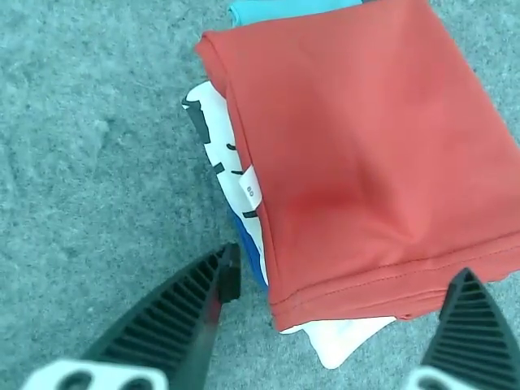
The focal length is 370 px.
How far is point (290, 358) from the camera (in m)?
0.253
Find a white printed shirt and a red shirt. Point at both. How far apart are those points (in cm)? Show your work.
White printed shirt: at (218, 134), depth ≈ 19.2 cm
Red shirt: at (366, 155), depth ≈ 18.5 cm
Gap across the image ≈ 7.6 cm
Depth gap = 19.2 - 18.5 = 0.7 cm
Total distance = sqrt(gap across the image^2 + depth gap^2) = sqrt(7.6^2 + 0.7^2) = 7.6 cm
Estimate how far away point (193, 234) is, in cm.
23.9
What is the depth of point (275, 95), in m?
0.178
